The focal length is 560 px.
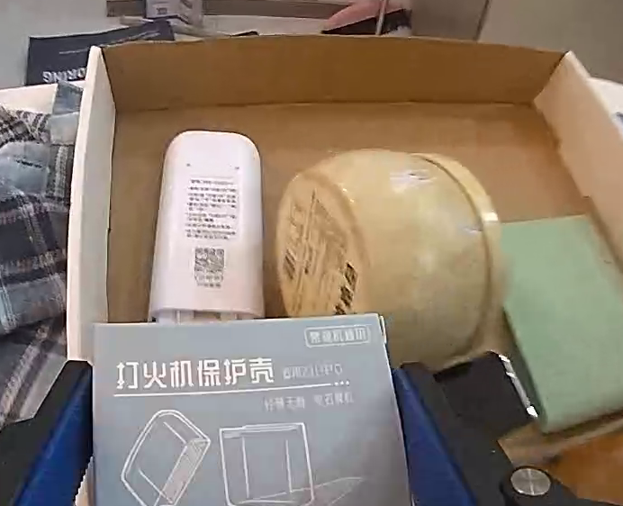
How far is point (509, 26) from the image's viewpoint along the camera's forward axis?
1.194 meters

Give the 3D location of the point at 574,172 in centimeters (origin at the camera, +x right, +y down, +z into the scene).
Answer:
(14.0, -4.0, 26.7)

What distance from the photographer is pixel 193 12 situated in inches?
58.50

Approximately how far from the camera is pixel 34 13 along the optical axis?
149.0 centimetres

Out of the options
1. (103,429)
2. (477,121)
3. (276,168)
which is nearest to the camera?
(103,429)

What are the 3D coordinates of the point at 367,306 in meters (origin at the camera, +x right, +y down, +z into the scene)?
(0.015, 0.014, 0.145)

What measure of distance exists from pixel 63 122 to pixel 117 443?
0.595 feet

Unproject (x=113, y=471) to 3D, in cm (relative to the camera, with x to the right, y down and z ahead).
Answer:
(-3.7, 4.2, 9.5)

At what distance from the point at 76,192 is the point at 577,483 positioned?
0.642ft

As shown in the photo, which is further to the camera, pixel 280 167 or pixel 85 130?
pixel 280 167

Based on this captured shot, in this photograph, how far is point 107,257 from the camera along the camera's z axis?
198mm

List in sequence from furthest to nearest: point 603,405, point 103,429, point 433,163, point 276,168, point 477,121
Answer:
point 477,121, point 276,168, point 603,405, point 433,163, point 103,429

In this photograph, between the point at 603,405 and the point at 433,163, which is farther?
the point at 603,405

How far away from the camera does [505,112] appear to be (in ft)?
0.931

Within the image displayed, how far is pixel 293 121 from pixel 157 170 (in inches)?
2.71

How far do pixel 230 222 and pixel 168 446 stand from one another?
10.9 cm

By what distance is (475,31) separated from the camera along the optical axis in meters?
1.233

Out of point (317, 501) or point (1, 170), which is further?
point (1, 170)

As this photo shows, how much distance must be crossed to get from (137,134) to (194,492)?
0.177m

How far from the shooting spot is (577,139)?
26.2 centimetres

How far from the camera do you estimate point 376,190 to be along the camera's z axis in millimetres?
146

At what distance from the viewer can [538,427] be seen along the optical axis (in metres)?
0.187

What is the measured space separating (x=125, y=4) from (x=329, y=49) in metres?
1.548
